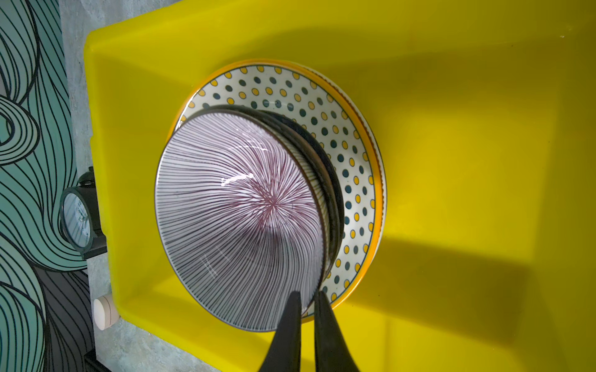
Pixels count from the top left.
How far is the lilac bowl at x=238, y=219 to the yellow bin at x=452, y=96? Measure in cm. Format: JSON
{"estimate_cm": 18.3}
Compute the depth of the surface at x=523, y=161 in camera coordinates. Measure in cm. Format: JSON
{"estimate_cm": 14.8}
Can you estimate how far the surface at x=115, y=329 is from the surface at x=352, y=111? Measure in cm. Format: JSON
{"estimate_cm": 59.0}
